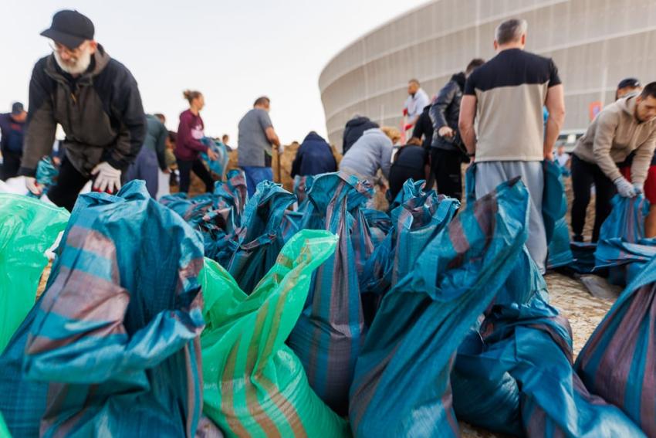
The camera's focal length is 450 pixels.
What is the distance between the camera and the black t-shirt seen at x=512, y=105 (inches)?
104.5 inches
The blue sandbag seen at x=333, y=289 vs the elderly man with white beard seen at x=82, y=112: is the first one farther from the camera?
no
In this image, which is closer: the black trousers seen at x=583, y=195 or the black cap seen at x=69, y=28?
the black cap
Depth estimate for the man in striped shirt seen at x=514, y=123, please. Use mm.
2670 millimetres
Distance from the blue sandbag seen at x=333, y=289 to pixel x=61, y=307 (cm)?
77.0 centimetres
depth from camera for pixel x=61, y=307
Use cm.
98.3 centimetres
